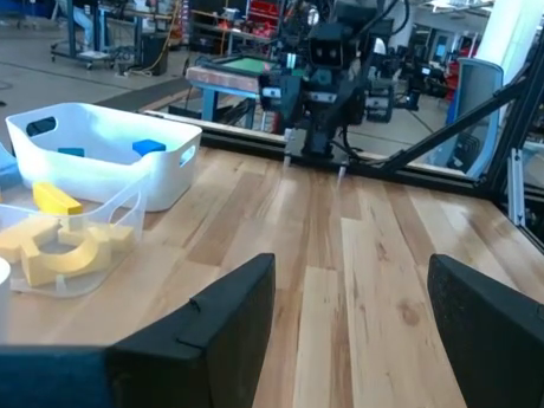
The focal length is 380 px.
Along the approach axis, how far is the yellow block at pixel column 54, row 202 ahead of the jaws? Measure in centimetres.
roughly 25.3 centimetres
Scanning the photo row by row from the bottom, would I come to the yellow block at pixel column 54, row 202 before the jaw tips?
no
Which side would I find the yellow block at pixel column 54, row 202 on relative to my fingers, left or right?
left
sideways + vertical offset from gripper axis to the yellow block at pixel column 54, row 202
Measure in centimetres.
27.5 centimetres left, then 6.7 centimetres down
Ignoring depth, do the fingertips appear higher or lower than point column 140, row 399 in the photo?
higher
